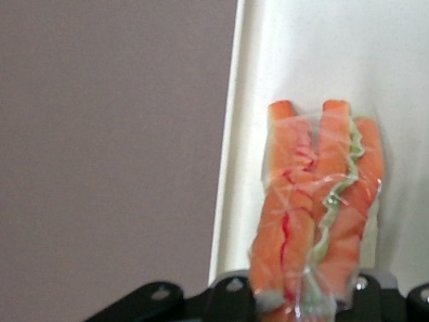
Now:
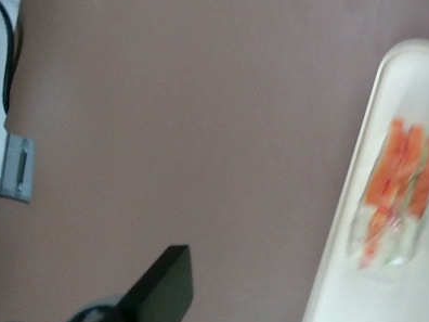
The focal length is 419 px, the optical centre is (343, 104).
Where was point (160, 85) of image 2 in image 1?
out of view
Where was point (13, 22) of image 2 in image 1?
out of view
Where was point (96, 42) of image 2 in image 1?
out of view
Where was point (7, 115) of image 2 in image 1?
out of view
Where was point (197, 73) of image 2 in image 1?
out of view
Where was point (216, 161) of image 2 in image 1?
out of view
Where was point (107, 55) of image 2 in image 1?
out of view
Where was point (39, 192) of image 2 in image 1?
out of view
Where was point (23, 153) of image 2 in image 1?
out of view
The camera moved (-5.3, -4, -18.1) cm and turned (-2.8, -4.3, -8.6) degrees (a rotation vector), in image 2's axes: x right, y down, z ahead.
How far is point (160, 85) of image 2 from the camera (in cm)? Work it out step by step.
Same point in image 1: out of view, so can't triangulate
Depth ≈ 41.8 cm
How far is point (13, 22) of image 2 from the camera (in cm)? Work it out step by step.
Same point in image 1: out of view, so can't triangulate
Depth ≈ 43.1 cm
